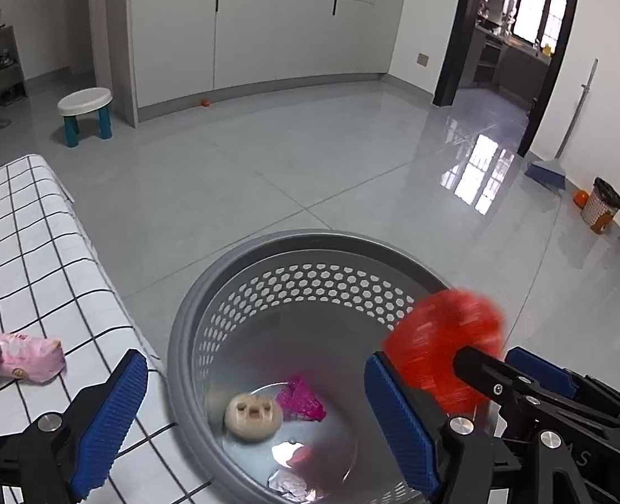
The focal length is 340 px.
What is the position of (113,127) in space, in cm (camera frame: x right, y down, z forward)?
(-90.2, -60.4, 134.0)

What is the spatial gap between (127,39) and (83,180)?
63.1 centimetres

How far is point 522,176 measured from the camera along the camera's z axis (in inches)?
70.40

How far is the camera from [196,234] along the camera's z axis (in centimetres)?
94.5

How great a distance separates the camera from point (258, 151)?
4.343 feet

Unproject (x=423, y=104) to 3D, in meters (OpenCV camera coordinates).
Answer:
(0.871, -1.083, 2.286)

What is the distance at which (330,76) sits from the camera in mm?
2073

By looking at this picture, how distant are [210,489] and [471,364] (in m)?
0.17

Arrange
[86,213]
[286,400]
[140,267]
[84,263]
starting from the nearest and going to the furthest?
[84,263] → [286,400] → [140,267] → [86,213]

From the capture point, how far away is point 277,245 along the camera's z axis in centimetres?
30.8

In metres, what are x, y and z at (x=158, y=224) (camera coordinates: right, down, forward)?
(-0.450, -0.085, 0.949)

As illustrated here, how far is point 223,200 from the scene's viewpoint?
3.514 ft

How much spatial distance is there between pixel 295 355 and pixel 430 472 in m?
0.35

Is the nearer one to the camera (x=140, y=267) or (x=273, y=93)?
(x=140, y=267)

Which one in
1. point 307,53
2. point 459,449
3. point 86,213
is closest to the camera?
point 459,449

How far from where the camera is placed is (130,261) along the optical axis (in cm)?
83.5

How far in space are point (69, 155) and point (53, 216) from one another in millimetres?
1178

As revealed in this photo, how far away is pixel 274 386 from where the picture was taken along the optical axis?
0.43 meters

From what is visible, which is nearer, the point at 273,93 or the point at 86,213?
the point at 86,213

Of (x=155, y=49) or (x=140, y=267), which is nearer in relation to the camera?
(x=140, y=267)

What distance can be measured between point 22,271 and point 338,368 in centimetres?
37.7

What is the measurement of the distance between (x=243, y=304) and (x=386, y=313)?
0.503 ft

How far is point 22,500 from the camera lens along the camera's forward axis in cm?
11.6
